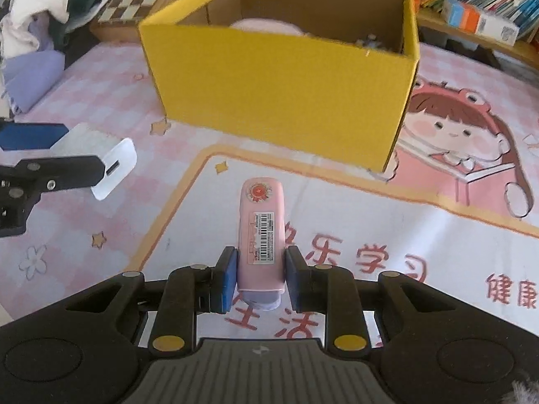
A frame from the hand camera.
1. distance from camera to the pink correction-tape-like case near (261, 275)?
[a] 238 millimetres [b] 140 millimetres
b
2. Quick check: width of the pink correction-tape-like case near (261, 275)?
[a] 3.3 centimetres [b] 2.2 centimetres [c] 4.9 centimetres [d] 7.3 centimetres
b
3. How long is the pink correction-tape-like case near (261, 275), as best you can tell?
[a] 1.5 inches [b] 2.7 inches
b
